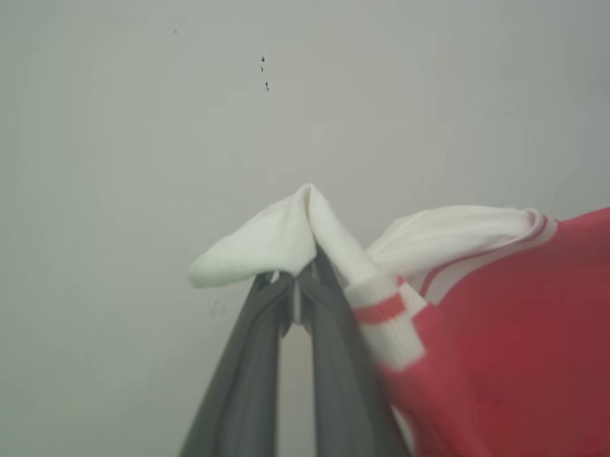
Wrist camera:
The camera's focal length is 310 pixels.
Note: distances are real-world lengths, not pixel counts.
What distance is there between pixel column 239, row 64 and pixel column 54, row 304? A rough figure will do. Say it as you would aloud.
Thirty-six centimetres.
From this vantage point, how far off is pixel column 54, row 304? A rough figure will do. Say it as you would aloud.
Thirty-three centimetres.
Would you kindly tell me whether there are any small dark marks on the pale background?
Yes, there are a few small dark marks near the top.
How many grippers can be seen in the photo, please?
One gripper.
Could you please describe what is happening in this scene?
A dark gripper is pinching a piece of white fabric that is part of a red and white cloth item. The cloth extends off to the right, and behind it is a plain, pale surface with a few small dark marks.
What's the camera depth reading for the pale wall located at column 94, row 127? A rough figure will do. Say it as you would aloud.
Thirty-seven centimetres.
